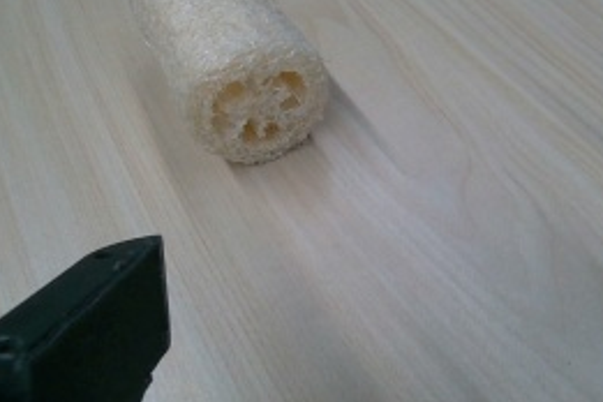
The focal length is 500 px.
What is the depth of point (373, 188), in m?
0.177
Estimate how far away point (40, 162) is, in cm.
19.1
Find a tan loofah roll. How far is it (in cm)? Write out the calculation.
Location: (241, 61)
Endpoints: (167, 74), (282, 16)
Size in pixels = sqrt((282 - 167)^2 + (74 - 16)^2) = 129 px
Real size: about 4.1 cm
Depth = focal length * real size / size in pixels = 500 * 4.1 / 129 = 15.9 cm
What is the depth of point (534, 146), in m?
0.183
